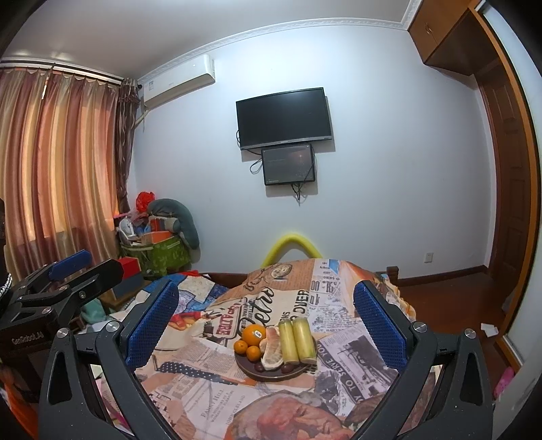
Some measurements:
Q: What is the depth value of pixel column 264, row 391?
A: About 0.318 m
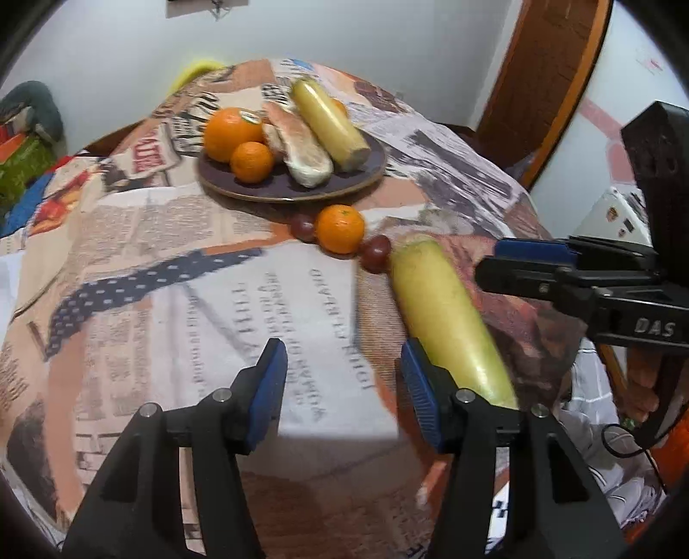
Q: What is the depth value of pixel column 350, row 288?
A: About 0.159 m
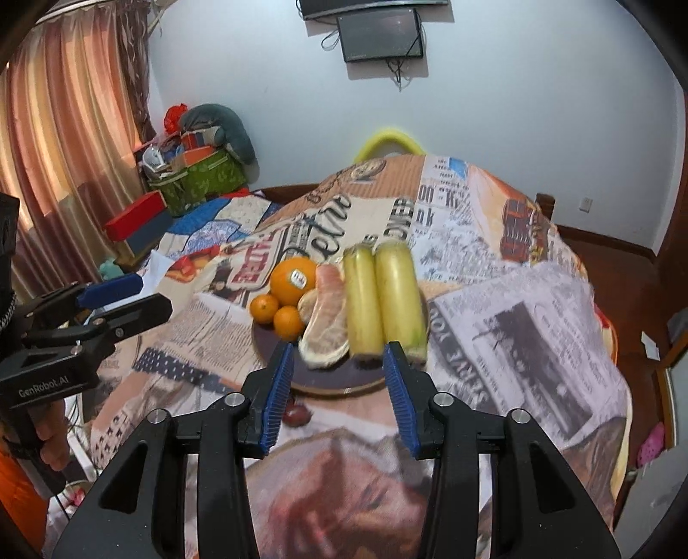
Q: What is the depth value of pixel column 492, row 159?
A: About 1.139 m
